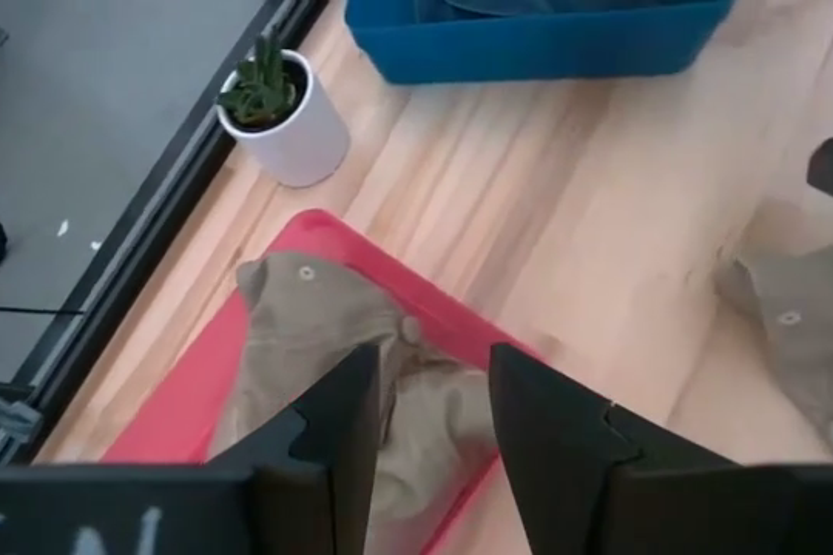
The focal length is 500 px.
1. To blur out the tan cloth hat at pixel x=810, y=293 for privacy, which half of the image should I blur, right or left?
right
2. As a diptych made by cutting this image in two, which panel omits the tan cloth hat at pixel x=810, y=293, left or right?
left
